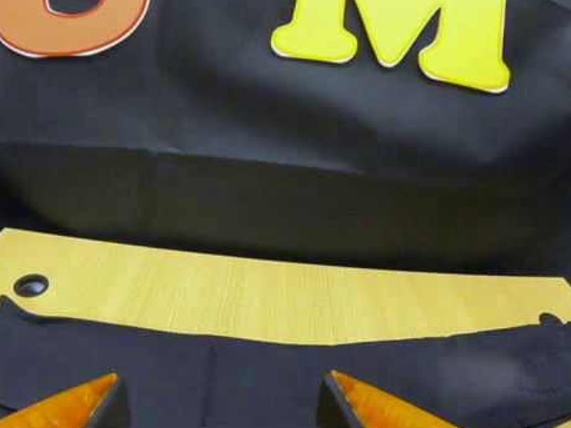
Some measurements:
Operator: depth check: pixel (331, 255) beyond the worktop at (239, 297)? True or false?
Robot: true
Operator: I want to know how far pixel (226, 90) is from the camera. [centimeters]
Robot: Approximately 53.1 cm.
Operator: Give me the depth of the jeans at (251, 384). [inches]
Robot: Depth: 15.3 in.
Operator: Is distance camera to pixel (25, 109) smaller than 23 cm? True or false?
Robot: false
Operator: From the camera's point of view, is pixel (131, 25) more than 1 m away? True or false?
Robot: false
